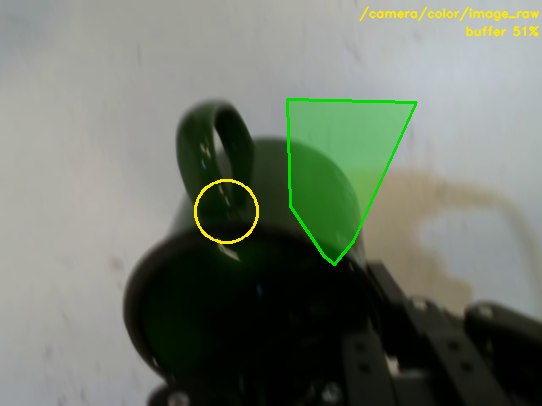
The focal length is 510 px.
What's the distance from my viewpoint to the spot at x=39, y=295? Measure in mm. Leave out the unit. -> 315
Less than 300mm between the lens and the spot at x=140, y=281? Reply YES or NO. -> YES.
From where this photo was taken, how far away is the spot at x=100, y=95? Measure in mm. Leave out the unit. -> 292
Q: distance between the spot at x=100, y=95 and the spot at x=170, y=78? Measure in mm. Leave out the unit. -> 43
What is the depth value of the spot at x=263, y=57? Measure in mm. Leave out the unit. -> 274
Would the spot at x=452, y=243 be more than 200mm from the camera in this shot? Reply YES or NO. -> YES.
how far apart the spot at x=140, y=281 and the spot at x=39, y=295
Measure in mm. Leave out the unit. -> 199
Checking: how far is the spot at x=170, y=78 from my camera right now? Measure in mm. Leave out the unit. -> 284
